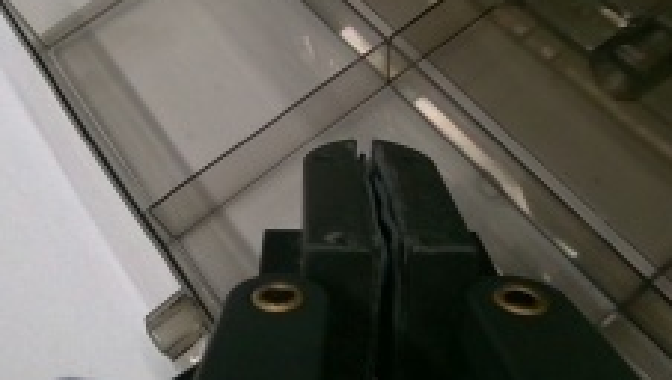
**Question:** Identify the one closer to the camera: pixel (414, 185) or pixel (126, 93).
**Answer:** Pixel (414, 185).

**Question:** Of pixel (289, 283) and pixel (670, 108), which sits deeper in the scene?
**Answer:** Pixel (670, 108).

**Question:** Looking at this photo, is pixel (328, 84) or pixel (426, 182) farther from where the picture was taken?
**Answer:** Pixel (328, 84).

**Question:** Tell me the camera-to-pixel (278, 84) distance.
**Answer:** Around 0.164 m.

